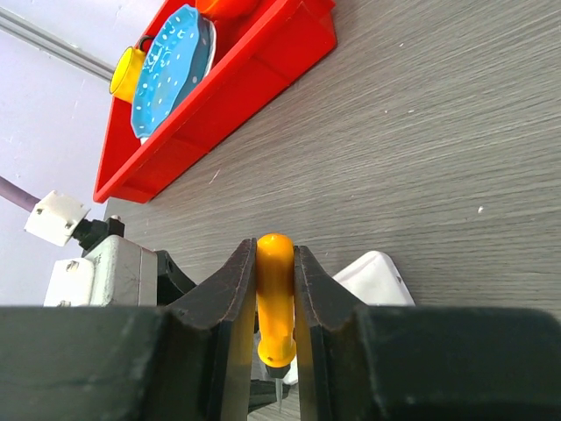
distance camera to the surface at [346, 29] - 32.4 cm
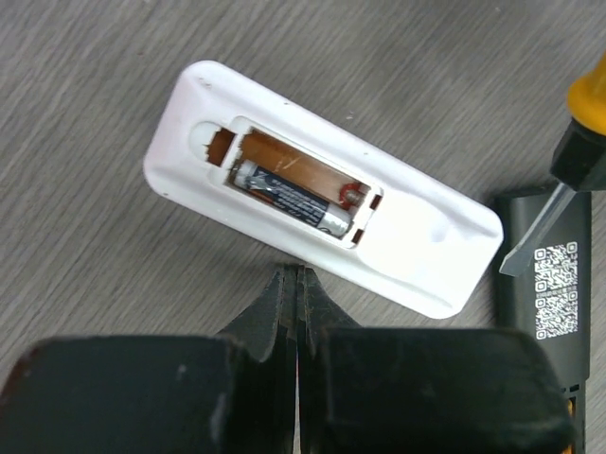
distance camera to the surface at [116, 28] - 12.8 cm
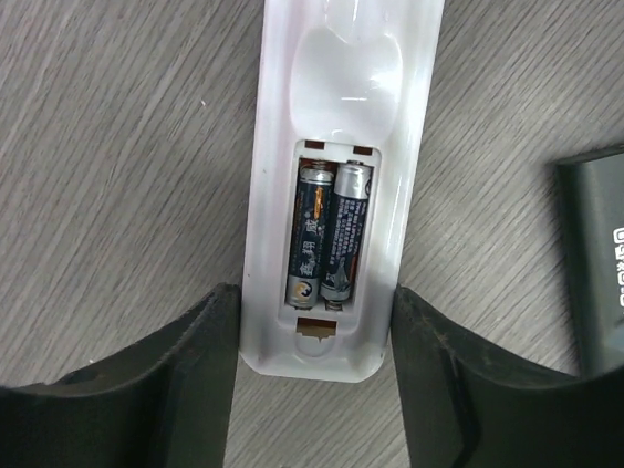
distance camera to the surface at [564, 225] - 13.4 cm
